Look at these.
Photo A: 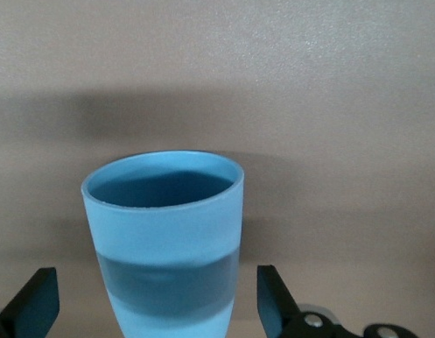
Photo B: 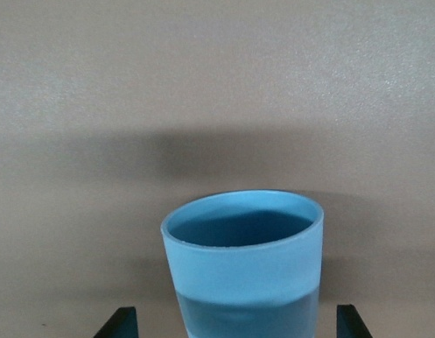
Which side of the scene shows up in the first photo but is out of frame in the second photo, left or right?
right
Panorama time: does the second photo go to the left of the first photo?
yes
